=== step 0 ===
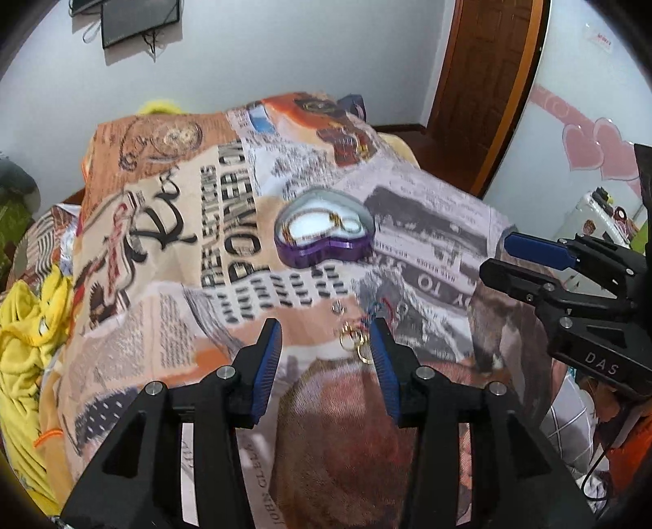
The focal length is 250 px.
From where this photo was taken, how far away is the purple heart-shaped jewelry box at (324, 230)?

The purple heart-shaped jewelry box at (324, 230) sits about 24.9cm away.

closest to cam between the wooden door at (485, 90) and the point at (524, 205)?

The point at (524, 205).

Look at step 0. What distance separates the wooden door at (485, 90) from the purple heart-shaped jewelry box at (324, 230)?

Around 192.3cm, point to point.

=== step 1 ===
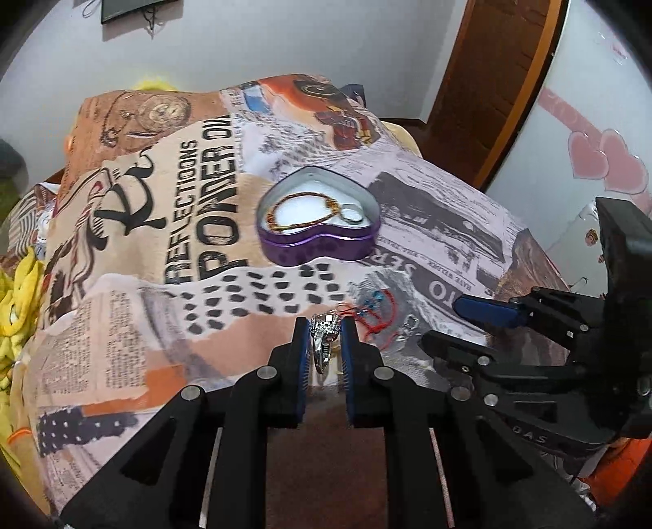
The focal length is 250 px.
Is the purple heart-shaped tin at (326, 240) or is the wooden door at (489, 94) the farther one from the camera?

I think the wooden door.

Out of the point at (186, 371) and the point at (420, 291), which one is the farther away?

That would be the point at (420, 291).

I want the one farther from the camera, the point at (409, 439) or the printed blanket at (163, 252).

The printed blanket at (163, 252) is the more distant one.

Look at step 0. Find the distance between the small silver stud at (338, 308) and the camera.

It's 21.6cm away.

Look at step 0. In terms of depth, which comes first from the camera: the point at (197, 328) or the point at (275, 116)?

The point at (197, 328) sits closer.

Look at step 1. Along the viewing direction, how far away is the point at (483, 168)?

Its depth is about 100.3cm.

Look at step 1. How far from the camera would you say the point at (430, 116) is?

It's 176.8cm away.

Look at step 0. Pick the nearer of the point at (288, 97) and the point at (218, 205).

the point at (218, 205)

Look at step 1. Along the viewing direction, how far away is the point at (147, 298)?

13.4cm from the camera.

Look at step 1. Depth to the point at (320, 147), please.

It's about 32.6cm away.

